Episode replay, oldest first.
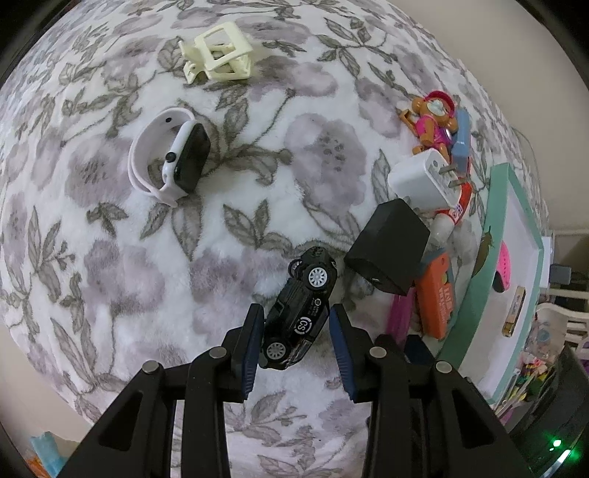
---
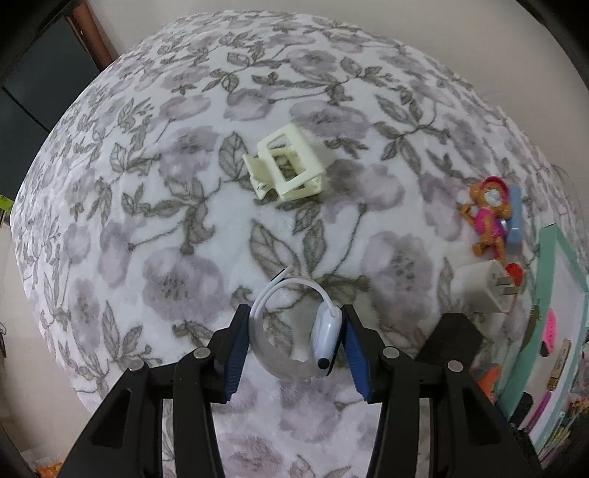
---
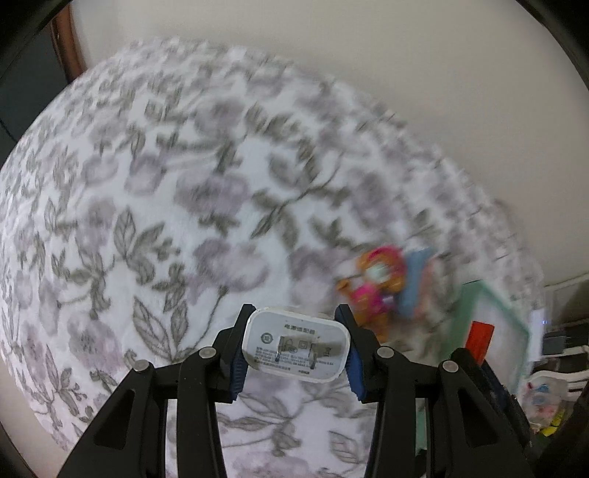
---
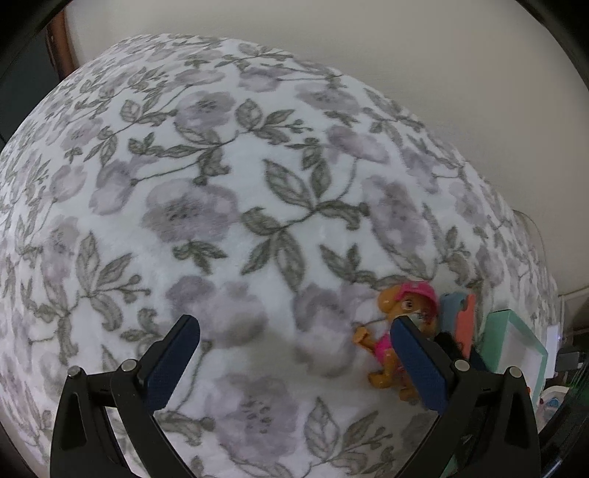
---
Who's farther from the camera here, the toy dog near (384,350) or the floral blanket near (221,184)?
floral blanket
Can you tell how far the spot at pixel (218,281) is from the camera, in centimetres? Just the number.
13.9
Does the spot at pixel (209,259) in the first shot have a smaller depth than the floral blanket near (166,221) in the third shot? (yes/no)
Yes.
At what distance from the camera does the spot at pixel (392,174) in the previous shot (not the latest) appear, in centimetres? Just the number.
24.9
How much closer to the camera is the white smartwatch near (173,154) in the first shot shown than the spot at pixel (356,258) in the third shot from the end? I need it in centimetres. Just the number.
6.6
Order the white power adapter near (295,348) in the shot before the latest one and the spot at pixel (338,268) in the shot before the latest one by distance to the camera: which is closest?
white power adapter near (295,348) in the shot before the latest one
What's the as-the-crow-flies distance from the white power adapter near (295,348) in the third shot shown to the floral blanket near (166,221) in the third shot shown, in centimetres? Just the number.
17.0
